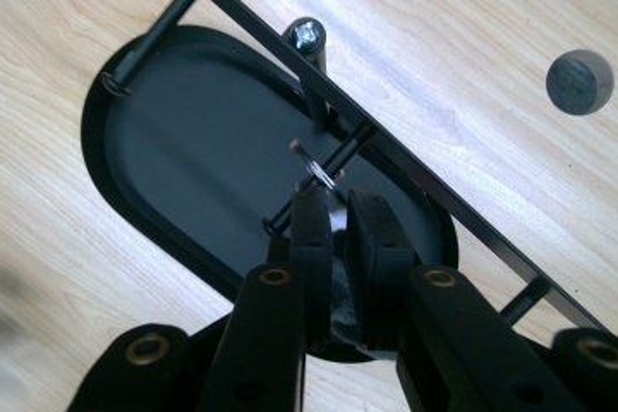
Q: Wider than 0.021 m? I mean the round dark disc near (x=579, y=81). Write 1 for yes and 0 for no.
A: 1
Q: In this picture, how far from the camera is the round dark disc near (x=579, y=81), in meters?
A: 0.277 m
